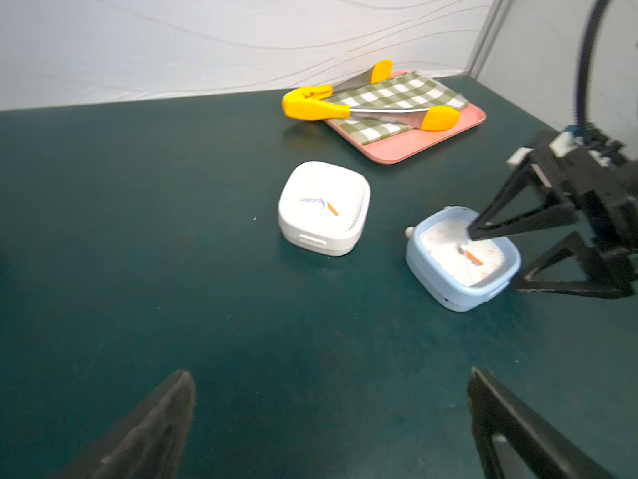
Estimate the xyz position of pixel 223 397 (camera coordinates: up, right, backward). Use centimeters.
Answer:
(-10.7, -6.8, -20.8)

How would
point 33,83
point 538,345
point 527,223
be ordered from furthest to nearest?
point 33,83
point 538,345
point 527,223

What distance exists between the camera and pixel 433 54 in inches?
25.06

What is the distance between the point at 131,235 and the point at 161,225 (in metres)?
0.03

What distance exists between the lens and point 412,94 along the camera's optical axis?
528 millimetres

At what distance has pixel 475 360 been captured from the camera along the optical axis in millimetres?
241

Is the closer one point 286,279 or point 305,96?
point 286,279

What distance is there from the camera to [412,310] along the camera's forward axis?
0.26m

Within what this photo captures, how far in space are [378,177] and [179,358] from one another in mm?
301

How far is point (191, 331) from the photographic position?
23.4 centimetres

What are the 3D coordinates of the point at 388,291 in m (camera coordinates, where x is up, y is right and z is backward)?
(-0.047, 0.069, -0.274)

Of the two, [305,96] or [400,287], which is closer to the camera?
[400,287]

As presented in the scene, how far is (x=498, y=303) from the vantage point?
10.93 inches

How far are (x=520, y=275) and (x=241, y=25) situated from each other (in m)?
0.51

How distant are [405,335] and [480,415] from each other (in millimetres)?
166

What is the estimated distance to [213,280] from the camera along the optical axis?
0.27 metres

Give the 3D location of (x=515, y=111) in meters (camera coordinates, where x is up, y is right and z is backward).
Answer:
(0.262, 0.429, -0.584)

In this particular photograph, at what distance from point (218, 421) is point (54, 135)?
0.40 m

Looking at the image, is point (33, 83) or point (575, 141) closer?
point (575, 141)

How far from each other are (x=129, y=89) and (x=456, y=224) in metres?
0.49

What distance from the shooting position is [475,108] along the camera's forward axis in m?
0.53

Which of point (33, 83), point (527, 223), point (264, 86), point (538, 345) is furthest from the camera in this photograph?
point (264, 86)

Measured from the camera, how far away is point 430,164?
42.3 centimetres
